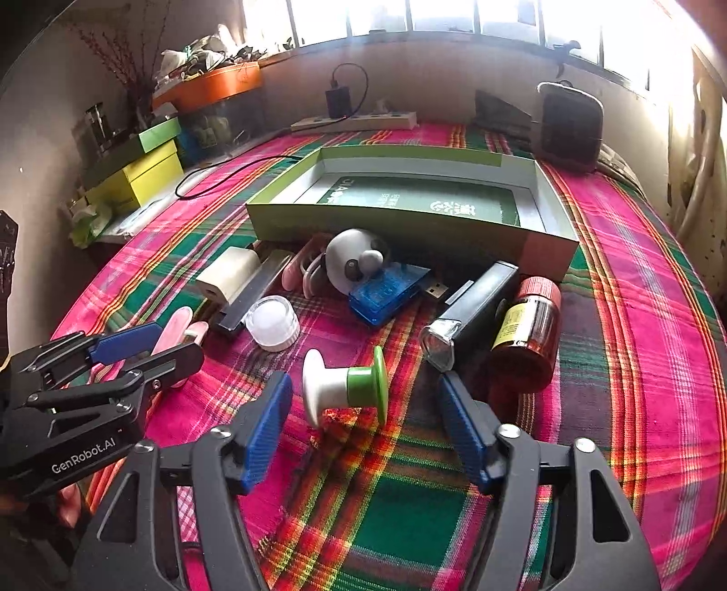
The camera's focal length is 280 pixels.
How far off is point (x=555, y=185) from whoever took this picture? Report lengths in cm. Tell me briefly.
About 25.5 cm.

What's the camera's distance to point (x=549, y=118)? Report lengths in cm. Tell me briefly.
I'd say 26.5 cm.

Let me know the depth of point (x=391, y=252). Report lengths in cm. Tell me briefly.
I'd say 16.9 cm.

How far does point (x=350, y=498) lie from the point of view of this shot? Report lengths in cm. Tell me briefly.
Point (x=350, y=498) sits about 9.4 cm away.

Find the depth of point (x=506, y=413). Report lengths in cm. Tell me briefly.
It's about 10.9 cm away.

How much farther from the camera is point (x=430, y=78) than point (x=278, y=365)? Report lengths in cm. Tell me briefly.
My estimate is 28.3 cm.

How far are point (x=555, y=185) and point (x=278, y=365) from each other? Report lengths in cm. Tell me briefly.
It's about 34.7 cm.

